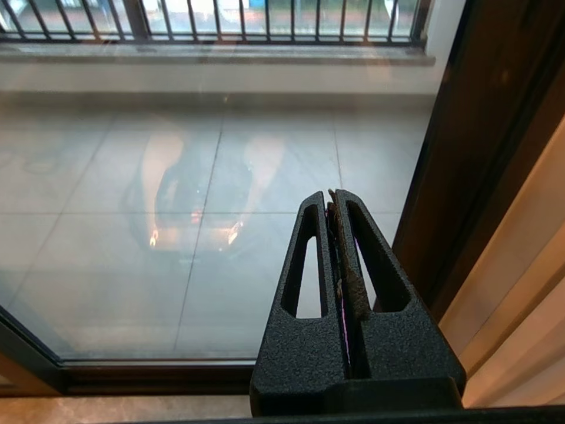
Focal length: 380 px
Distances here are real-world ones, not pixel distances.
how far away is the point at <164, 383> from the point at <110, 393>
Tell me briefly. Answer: approx 15.8 cm
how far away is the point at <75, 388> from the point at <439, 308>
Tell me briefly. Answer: approx 106.3 cm
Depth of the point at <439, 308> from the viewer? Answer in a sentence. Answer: The point at <439, 308> sits about 71.2 cm away.
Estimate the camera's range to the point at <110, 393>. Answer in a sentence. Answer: It's roughly 113.3 cm from the lens.
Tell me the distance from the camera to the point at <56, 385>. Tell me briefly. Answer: Looks like 110.2 cm.
